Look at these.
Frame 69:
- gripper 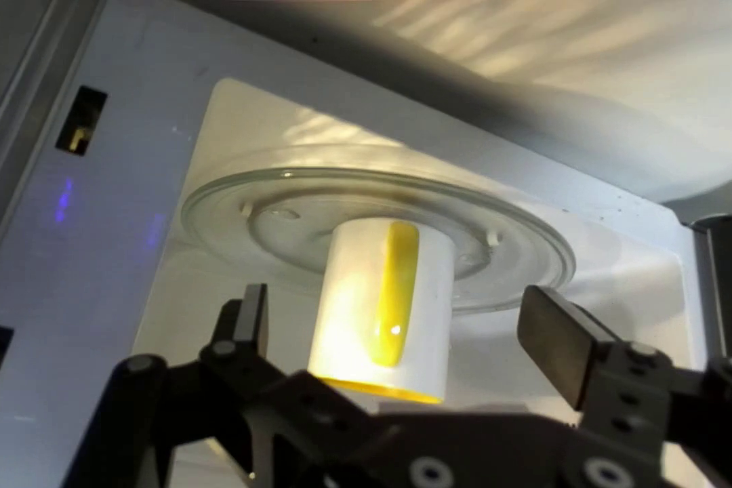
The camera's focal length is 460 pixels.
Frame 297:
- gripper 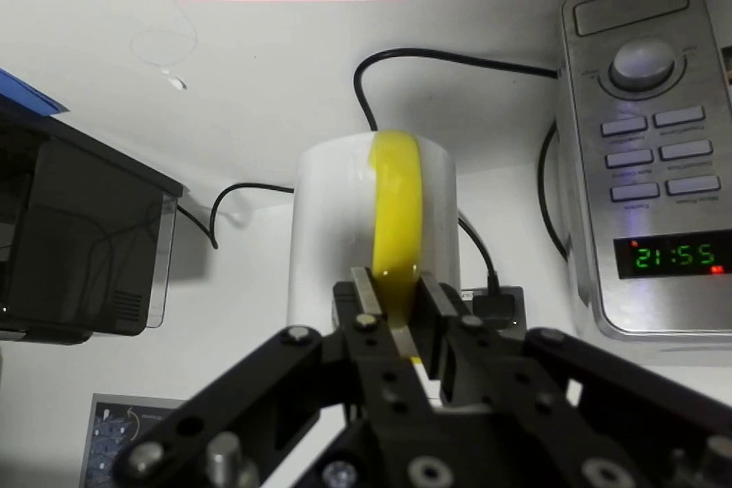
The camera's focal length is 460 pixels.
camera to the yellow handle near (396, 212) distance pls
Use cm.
15.9

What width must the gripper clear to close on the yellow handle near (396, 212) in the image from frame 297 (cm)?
1.6

